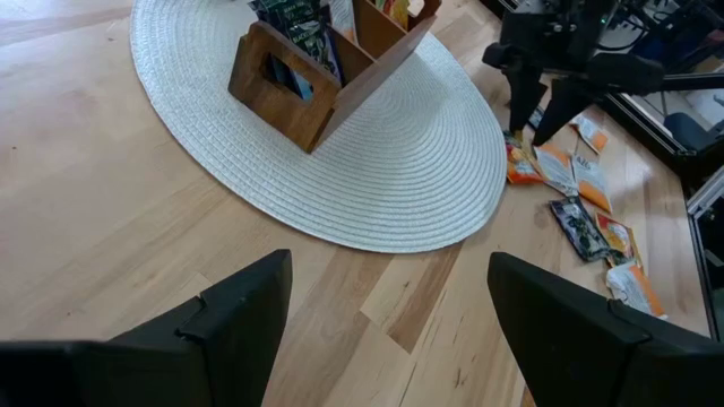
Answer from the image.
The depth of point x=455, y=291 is 0.281 meters.
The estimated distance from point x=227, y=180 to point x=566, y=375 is 0.218 meters.
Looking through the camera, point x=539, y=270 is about 0.091 meters away.
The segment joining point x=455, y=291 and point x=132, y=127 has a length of 0.251 meters.
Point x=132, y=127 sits 0.230 meters from the camera.
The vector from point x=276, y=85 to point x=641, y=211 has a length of 0.534 meters.
